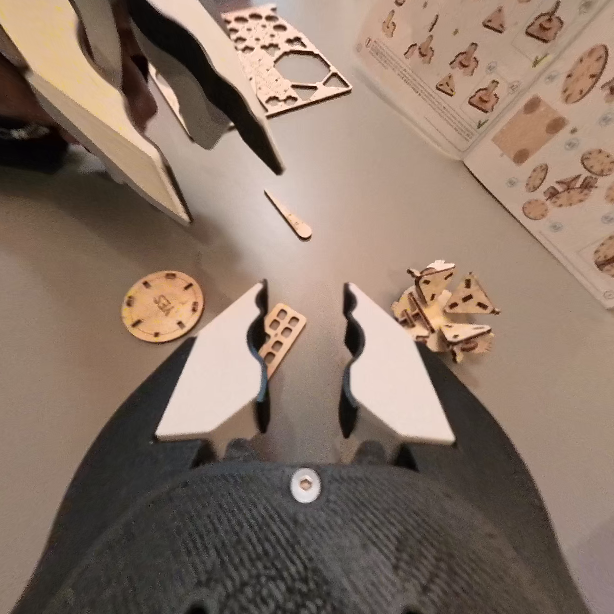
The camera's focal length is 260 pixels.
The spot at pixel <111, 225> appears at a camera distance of 200 millimetres.
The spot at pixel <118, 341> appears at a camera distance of 170 millimetres.
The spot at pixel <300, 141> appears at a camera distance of 252 millimetres.
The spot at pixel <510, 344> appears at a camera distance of 192 millimetres.
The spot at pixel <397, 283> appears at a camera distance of 204 millimetres.
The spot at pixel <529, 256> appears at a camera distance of 223 millimetres.
